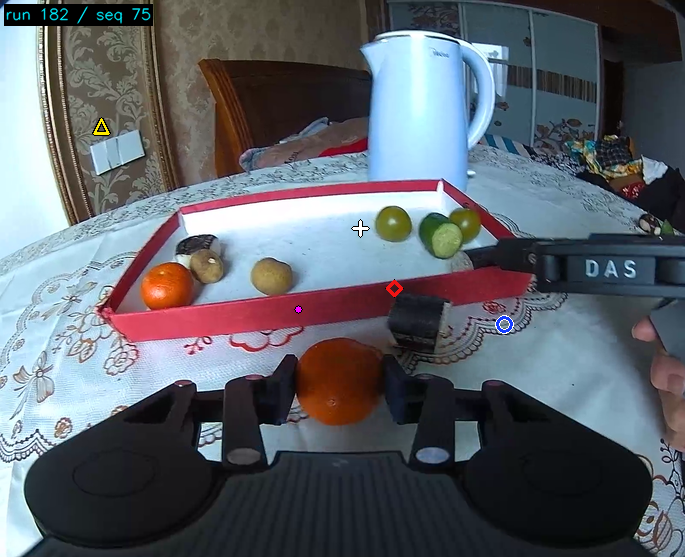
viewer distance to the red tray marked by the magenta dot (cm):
19.8
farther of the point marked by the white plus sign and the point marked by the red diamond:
point marked by the white plus sign
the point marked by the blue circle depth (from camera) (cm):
20.3
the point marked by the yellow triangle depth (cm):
63.7
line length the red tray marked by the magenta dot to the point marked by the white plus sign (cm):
15.3
